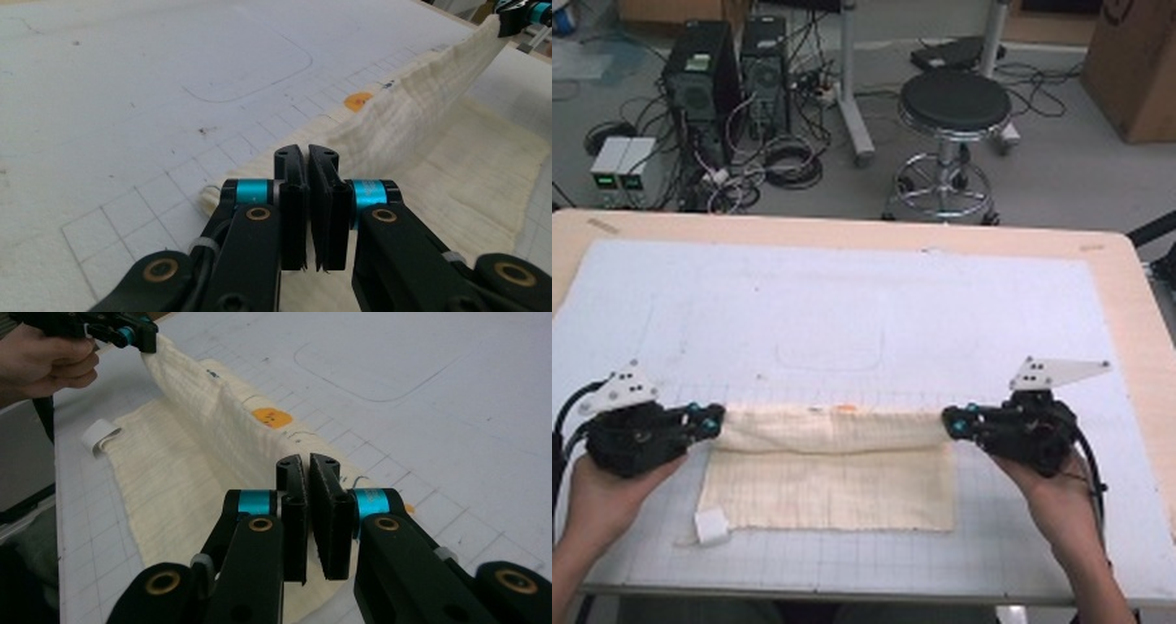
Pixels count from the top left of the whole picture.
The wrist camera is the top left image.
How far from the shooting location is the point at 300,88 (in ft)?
0.857

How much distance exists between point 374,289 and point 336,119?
7.33 inches

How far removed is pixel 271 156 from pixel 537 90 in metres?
0.367

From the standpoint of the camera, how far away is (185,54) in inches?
10.46

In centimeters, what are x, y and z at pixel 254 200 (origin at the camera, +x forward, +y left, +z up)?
(8.1, 0.6, -1.3)

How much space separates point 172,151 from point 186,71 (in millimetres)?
94

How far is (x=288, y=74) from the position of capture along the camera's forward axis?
273mm

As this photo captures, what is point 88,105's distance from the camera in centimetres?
20.1

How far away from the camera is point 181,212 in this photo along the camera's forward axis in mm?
160

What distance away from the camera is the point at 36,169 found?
0.161 m

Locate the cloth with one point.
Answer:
(415, 103)

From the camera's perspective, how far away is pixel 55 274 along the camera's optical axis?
128 millimetres

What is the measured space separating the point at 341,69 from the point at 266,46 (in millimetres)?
84

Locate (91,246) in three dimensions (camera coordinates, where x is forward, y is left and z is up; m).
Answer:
(0.139, 0.092, -0.045)

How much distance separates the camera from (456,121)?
0.889 ft

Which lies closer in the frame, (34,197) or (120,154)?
(34,197)

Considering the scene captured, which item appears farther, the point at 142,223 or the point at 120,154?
the point at 120,154

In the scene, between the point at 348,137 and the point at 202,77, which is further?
the point at 202,77
